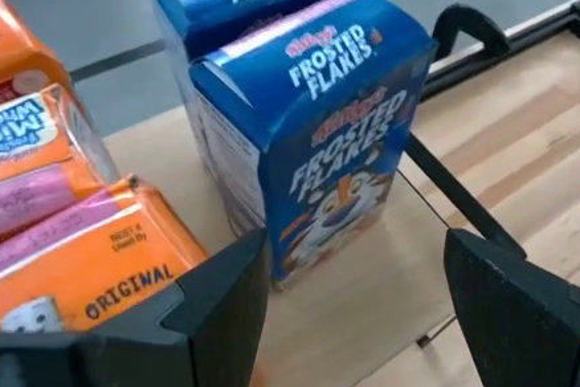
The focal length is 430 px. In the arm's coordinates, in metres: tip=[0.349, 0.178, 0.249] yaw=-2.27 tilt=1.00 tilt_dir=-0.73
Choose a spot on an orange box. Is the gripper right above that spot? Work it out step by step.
Orange box: pixel (16, 198)
Spot straight below the gripper: (335, 360)
Error right in the image ≈ -0.083 m
Error up in the image ≈ 0.005 m
Image right, in the arm's axes = (cos(yaw), sin(yaw)) = (cos(-2.27), sin(-2.27)) = (-0.644, -0.765)
Image up, in the arm's axes = (-sin(yaw), cos(yaw)) = (0.765, -0.644)
Move = error right · image right + error up · image up = -0.083 · (-0.644, -0.765) + 0.005 · (0.765, -0.644) = (0.057, 0.060) m
New position = tip + move = (0.349, 0.178) + (0.057, 0.060) = (0.406, 0.238) m
Distance to move = √(0.057² + 0.060²) = 0.083 m
Lined up (within 0.02 m)? 0.083 ≥ 0.02, so no
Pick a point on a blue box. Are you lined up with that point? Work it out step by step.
Blue box: pixel (309, 131)
Spot straight below the gripper: (335, 360)
Error right in the image ≈ -0.015 m
Error up in the image ≈ 0.035 m
Image right, in the arm's axes = (cos(yaw), sin(yaw)) = (cos(-2.27), sin(-2.27)) = (-0.644, -0.765)
Image up, in the arm's axes = (-sin(yaw), cos(yaw)) = (0.765, -0.644)
Move = error right · image right + error up · image up = -0.015 · (-0.644, -0.765) + 0.035 · (0.765, -0.644) = (0.036, -0.011) m
New position = tip + move = (0.349, 0.178) + (0.036, -0.011) = (0.385, 0.167) m
Distance to move = √(0.036² + (-0.011)²) = 0.038 m
Lined up (within 0.02 m)? 0.038 ≥ 0.02, so no
